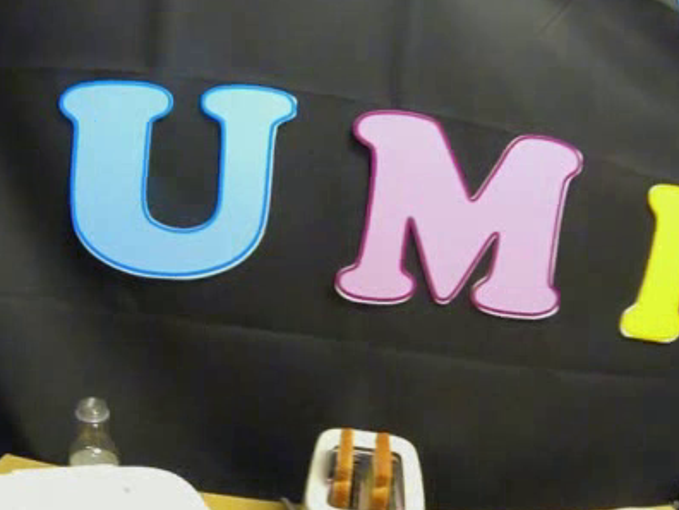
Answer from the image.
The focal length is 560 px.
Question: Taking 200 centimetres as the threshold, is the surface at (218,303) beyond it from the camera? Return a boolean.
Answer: false

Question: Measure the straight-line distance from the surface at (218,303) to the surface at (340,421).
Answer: 27.0 centimetres

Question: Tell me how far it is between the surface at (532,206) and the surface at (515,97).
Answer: 18.5 centimetres

